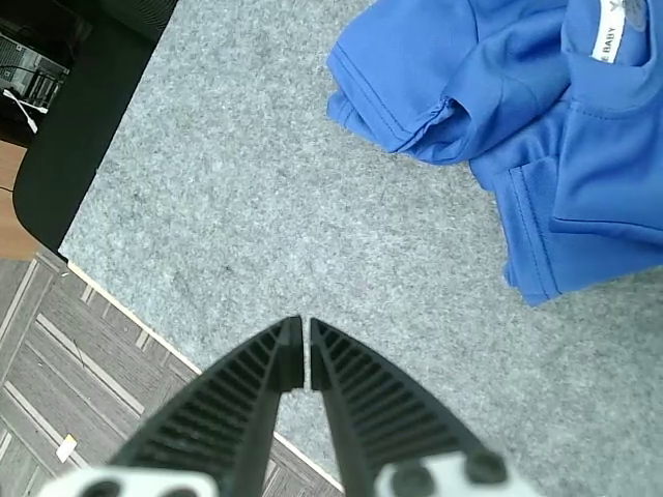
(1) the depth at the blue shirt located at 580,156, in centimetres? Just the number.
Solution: 22.0
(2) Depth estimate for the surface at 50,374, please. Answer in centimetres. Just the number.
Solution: 130.8
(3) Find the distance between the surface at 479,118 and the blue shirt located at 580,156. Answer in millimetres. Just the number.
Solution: 50
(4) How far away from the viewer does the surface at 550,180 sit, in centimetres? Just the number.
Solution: 25.7
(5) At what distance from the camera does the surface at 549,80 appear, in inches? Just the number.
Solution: 9.6
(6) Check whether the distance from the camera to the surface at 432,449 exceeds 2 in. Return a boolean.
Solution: true
